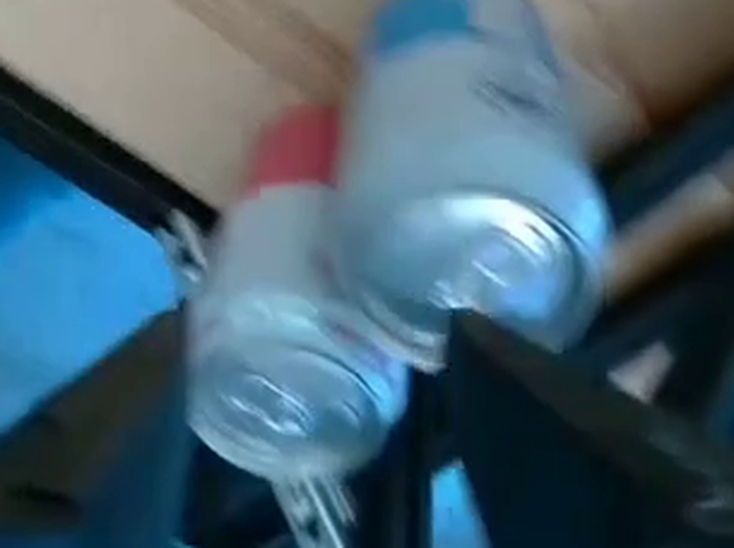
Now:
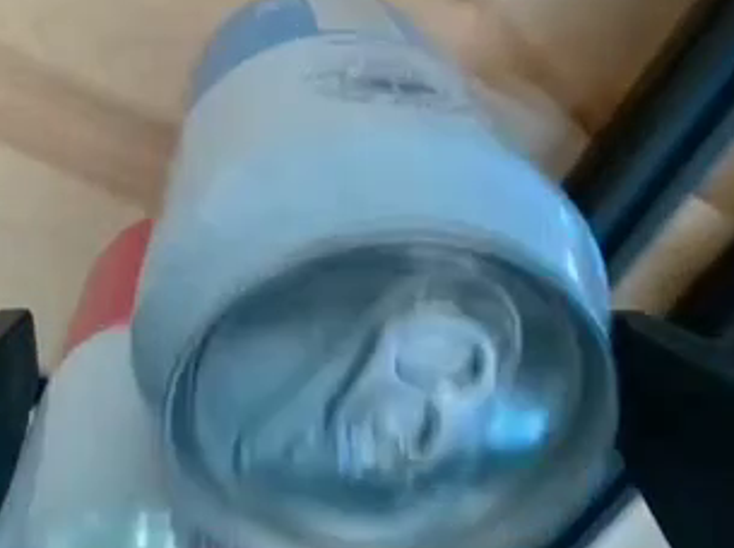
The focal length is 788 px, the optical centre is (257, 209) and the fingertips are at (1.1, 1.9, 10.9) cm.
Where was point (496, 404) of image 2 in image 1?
[525, 290]
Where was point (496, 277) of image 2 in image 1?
[540, 221]
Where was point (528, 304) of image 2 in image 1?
[553, 238]
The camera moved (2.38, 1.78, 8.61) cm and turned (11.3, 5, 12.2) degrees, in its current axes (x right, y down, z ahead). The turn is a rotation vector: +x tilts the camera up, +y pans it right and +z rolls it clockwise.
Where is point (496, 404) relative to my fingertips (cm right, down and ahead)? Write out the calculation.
In image 1: (525, 290)
Lens distortion: small, but the point shifts too little to triangulate reliably
Depth by eye ≈ 10.0 cm
Right of the camera = (x - centre x) · depth / focal length = (496 - 257) · 10.0 / 788 = 3.0 cm
Down from the camera = (y - centre y) · depth / focal length = (404 - 209) · 10.0 / 788 = 2.5 cm
Offset = (right, down, depth) - fingertips = (3.0, 2.5, 10.0) - (1.1, 1.9, 10.9) = (1.9, 0.6, -0.9) cm
Between the fingers? maybe
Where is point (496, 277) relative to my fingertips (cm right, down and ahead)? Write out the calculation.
In image 1: (540, 221)
Lens distortion: small
With the camera's turn undone = (540, 221) rotated by (-11.3, -5, -12.2) degrees = (481, 322)
Parallax in y = 322 - 277 = 45 px
Pixels from centre = 322 - 209 = 113 px
Depth = (focal length · move down - pixels from centre · move ahead) / parallax = (788 · 1.78 - 113 · 8.61) / 45 = (1402.64 - 972.93) / 45 = 429.71 / 45 = 9.5 cm
Right of the camera = (x - centre x) · depth / focal length = (496 - 257) · 9.5 / 788 = 2.9 cm
Down from the camera = (y - centre y) · depth / focal length = (277 - 209) · 9.5 / 788 = 0.8 cm
Offset = (right, down, depth) - fingertips = (2.9, 0.8, 9.5) - (1.1, 1.9, 10.9) = (1.8, -1.1, -1.4) cm
Between the fingers? maybe
